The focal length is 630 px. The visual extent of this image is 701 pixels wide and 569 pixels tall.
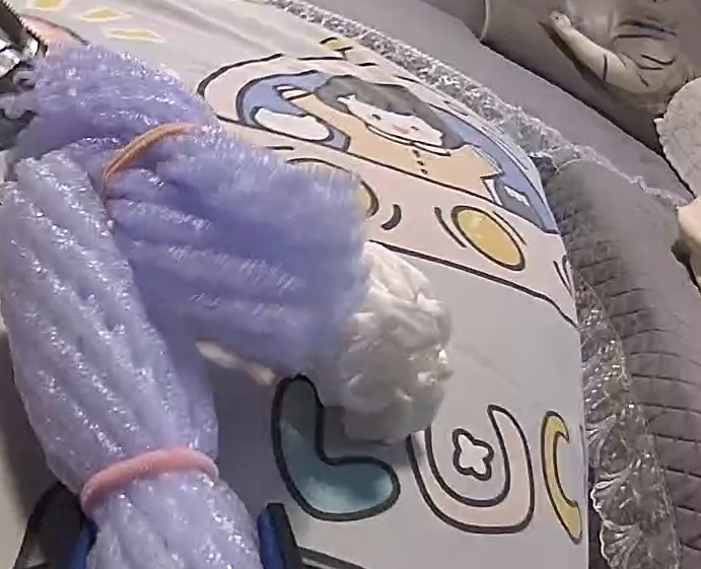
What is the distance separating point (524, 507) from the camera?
183 mm

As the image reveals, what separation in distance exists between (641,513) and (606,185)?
669mm

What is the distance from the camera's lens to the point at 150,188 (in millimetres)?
126

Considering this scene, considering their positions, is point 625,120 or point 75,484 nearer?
point 75,484

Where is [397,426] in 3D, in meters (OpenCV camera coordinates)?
(0.013, 0.037, 0.162)

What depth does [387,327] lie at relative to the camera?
14.5 cm

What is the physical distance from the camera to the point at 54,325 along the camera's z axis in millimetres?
107

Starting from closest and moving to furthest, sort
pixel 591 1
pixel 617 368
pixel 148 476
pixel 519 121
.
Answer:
1. pixel 148 476
2. pixel 617 368
3. pixel 519 121
4. pixel 591 1

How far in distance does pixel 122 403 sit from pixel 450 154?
1.022 ft

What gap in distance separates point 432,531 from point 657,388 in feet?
2.210

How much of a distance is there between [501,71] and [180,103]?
152.7cm

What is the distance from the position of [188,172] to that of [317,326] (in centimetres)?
4.1

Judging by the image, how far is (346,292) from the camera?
123 mm

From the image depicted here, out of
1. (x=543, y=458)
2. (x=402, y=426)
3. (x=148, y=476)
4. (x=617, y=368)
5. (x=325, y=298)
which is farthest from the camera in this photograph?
(x=617, y=368)

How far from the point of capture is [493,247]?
0.304 metres

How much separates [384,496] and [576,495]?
0.333ft

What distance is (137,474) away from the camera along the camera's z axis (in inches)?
3.84

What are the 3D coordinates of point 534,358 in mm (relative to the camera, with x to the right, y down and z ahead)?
(78, 28, 252)

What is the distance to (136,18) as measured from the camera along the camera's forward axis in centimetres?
37.5

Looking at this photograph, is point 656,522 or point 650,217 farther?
point 650,217

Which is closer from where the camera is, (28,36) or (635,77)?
(28,36)

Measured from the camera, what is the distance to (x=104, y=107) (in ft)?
0.458

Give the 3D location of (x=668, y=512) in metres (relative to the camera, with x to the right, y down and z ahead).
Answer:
(0.370, 0.229, 0.598)
